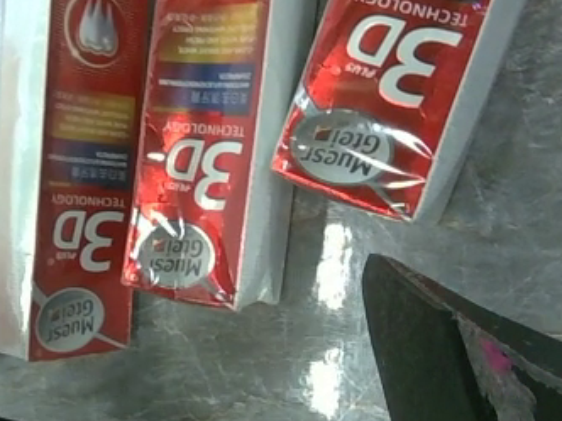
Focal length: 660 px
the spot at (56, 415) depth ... 13.1 in.
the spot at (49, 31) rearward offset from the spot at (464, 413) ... 6.3 in.
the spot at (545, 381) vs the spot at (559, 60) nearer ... The spot at (545, 381).
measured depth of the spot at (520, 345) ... 3.9 in.
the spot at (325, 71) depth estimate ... 9.4 in.
